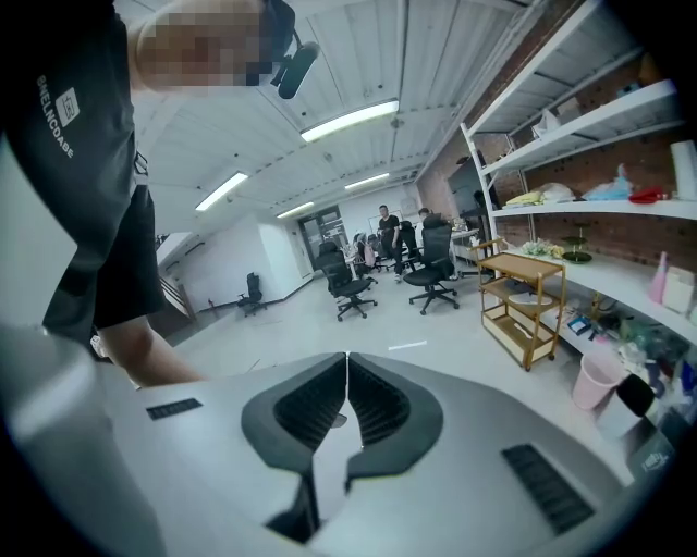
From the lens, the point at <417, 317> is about 186 cm away.
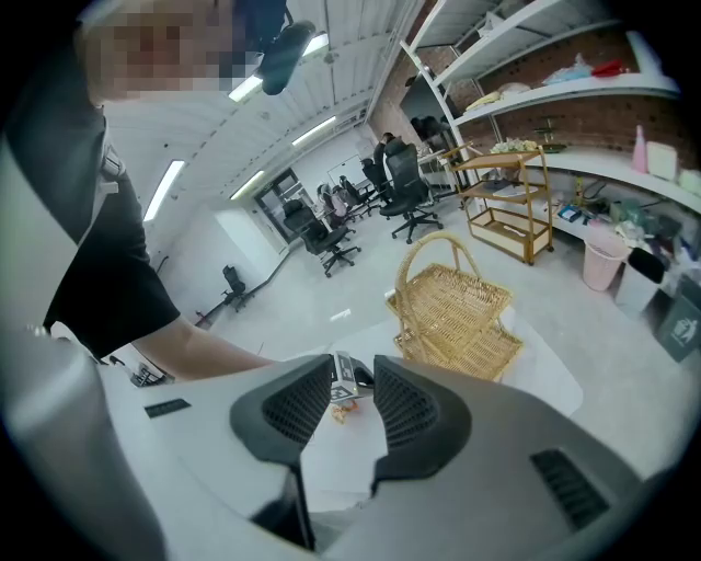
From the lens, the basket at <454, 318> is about 26 cm away.
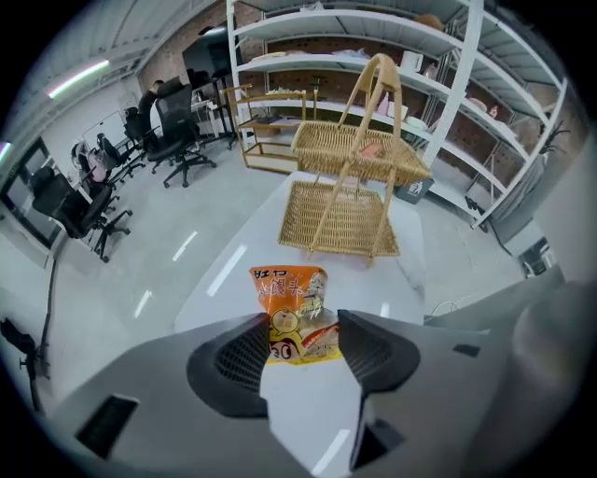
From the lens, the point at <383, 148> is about 22 cm away.
